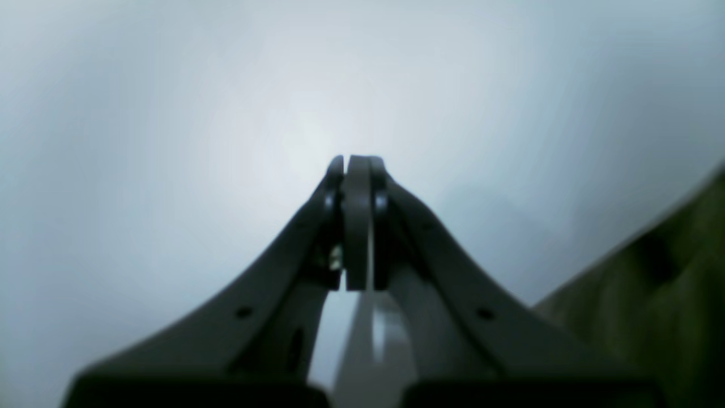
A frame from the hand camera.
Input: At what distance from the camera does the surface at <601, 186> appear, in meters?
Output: Depth: 0.206 meters.
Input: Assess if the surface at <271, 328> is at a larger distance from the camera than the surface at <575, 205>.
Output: no
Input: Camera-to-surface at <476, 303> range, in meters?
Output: The surface at <476, 303> sits about 0.059 meters away.
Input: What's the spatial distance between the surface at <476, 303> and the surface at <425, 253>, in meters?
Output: Just about 0.016 meters.
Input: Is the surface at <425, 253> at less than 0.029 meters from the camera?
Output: no
